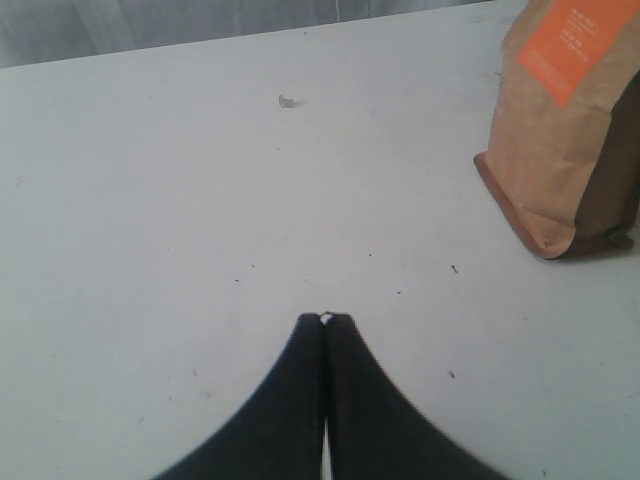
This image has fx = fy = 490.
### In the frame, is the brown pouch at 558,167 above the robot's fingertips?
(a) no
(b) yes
b

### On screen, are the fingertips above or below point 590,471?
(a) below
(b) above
b

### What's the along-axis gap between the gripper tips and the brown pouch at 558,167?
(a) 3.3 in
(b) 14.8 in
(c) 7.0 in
c

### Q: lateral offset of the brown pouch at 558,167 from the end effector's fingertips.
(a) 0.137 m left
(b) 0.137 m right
b

